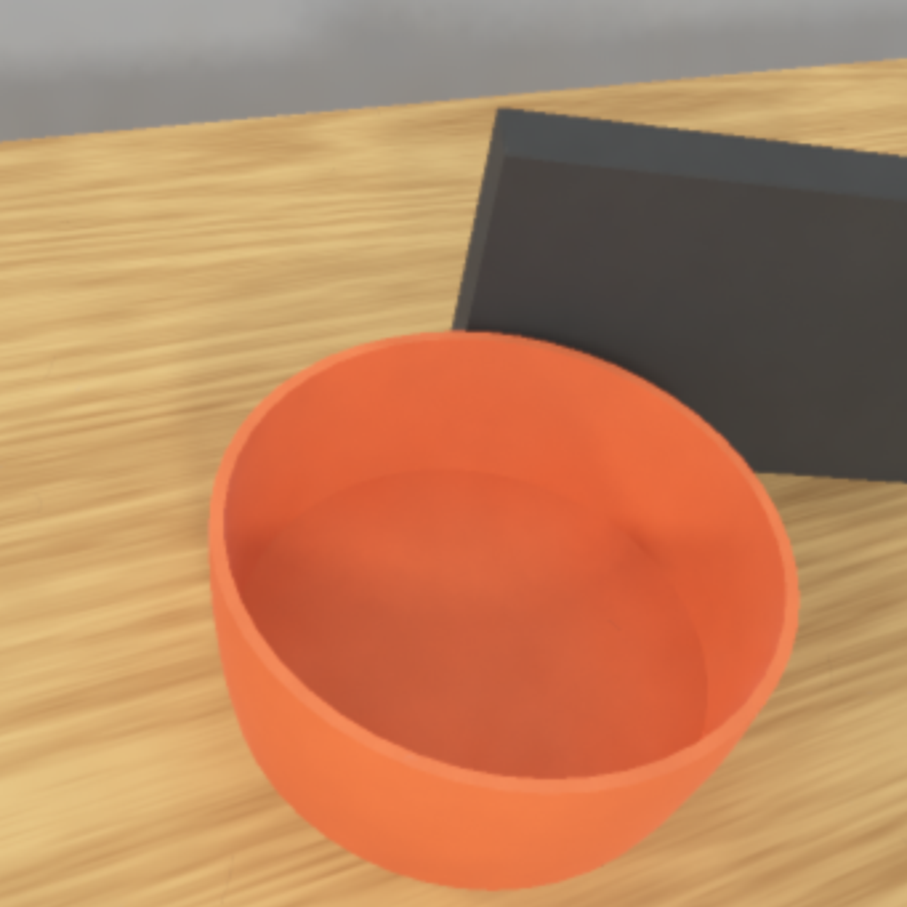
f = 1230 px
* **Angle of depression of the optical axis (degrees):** 45
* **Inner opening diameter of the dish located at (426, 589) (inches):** 4.9
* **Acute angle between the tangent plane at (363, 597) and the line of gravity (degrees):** 90
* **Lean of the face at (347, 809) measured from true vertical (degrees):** 7
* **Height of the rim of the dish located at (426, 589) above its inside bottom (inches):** 1.7
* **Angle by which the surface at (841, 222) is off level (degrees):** 90
